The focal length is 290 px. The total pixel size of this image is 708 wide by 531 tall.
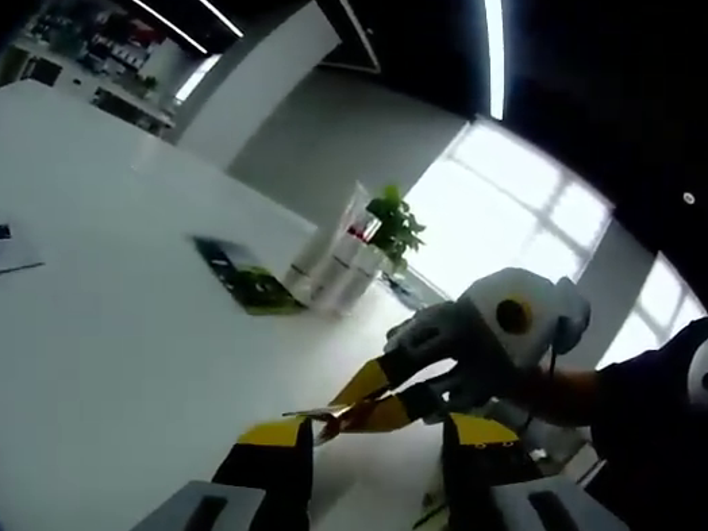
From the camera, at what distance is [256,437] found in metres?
0.079

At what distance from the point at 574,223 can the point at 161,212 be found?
9.313ft

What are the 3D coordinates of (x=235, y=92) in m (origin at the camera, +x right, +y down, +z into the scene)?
(-1.131, -1.640, 2.173)

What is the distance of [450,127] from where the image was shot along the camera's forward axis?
2.525 meters

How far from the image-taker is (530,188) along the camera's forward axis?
222.4 cm

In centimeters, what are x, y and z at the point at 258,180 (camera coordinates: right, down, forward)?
(-112.8, -101.2, 315.0)

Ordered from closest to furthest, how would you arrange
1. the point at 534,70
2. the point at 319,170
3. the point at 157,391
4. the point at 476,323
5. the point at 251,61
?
the point at 157,391, the point at 476,323, the point at 534,70, the point at 251,61, the point at 319,170

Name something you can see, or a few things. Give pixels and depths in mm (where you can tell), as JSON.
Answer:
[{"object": "white bench", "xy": [104, 353]}, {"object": "dark green packet", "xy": [246, 284], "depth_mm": 322}, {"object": "small green plant", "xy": [395, 224], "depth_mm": 1092}]

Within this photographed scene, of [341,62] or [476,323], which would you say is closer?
[476,323]

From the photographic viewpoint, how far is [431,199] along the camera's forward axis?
253.6 centimetres

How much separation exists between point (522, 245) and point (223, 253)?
8.064ft

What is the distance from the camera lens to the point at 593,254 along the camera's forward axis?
6.161ft

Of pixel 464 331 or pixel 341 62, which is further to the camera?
pixel 341 62

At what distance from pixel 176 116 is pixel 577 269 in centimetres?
404.3

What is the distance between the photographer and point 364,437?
0.207 m

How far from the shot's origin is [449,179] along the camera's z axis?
2.510 meters

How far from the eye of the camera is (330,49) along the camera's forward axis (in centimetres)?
249.1

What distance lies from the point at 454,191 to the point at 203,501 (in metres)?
2.719
